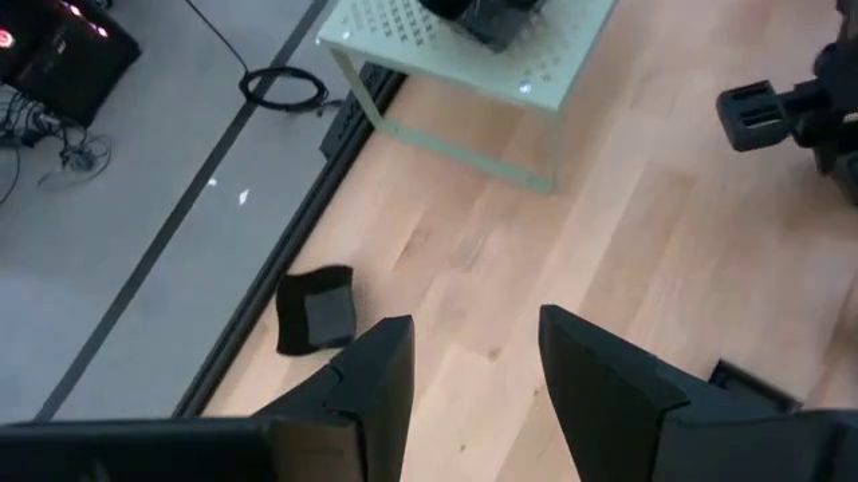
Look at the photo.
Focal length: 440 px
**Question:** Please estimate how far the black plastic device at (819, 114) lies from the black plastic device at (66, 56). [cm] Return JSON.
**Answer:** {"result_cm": 249.2}

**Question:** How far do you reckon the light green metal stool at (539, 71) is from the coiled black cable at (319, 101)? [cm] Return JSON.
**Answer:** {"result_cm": 147.8}

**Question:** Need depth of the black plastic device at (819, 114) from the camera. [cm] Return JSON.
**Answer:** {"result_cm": 29.7}

